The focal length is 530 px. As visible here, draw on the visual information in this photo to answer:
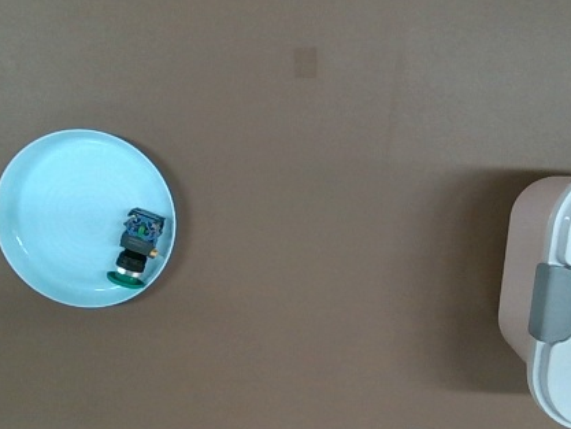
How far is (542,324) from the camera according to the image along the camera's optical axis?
16.84 inches

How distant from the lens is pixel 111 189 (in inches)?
21.93

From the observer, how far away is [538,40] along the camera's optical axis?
0.550m

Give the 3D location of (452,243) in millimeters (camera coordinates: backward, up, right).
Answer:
(-578, -32, 182)

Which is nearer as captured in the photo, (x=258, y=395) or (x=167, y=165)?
(x=167, y=165)

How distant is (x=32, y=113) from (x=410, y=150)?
39.2cm

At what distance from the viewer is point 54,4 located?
0.531m

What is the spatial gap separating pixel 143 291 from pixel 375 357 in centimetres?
27.0

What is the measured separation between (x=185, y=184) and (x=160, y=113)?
7.6 centimetres

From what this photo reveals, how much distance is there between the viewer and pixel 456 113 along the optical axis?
55.8 centimetres

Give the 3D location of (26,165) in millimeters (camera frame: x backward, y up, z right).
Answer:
(-543, 50, -265)

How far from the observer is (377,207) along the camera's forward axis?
570 millimetres

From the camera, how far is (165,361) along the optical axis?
1.926 ft

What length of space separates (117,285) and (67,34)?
0.853 ft

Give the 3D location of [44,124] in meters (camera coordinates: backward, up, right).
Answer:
(-0.546, 0.092, -0.247)

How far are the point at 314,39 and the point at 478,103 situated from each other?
18.3 centimetres

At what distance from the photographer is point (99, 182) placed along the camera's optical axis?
0.556 meters

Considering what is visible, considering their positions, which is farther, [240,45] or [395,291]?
[395,291]

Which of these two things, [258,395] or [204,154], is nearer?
[204,154]

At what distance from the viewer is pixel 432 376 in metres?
0.599

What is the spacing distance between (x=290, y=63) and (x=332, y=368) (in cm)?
33.3
